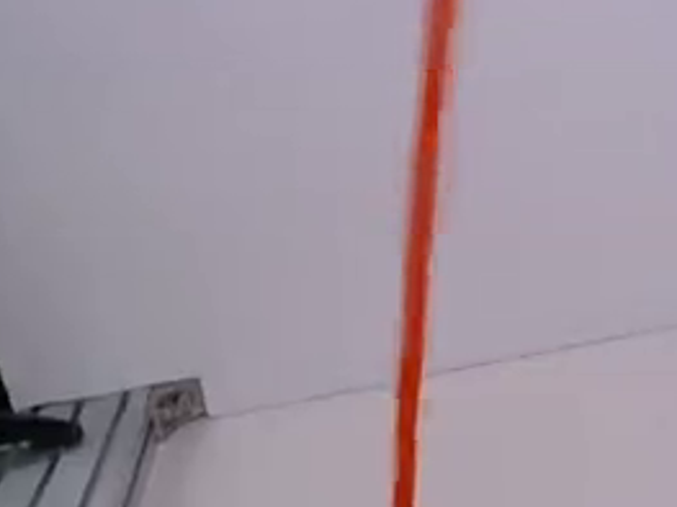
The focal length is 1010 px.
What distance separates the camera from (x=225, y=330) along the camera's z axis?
0.83 m

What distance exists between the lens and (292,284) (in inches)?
32.39

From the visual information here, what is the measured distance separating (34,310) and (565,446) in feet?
1.42

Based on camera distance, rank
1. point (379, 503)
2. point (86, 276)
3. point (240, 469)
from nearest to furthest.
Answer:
point (379, 503) → point (240, 469) → point (86, 276)

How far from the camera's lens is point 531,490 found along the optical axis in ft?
2.15

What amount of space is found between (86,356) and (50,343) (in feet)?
0.10

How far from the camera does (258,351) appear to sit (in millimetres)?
840

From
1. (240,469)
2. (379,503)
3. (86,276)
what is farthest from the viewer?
(86,276)

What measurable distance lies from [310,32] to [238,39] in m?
0.05

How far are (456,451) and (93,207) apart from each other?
338 mm

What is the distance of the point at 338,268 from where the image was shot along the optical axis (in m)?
0.82

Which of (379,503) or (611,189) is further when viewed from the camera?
(611,189)

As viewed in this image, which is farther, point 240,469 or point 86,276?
point 86,276

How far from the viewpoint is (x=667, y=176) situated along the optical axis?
80.0 cm

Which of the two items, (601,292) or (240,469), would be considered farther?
(601,292)

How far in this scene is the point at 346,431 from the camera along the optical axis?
0.78m

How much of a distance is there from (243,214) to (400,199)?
0.406 feet

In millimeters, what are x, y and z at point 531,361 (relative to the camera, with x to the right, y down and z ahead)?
(161, 90, 830)

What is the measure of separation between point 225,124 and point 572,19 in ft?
0.90

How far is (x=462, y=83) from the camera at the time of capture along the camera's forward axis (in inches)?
30.50

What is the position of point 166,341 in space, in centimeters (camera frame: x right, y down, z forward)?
(-14.1, 7.3, 83.7)

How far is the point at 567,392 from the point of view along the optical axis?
0.77m

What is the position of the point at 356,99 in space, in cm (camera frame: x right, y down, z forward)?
(1.5, -11.6, 77.8)
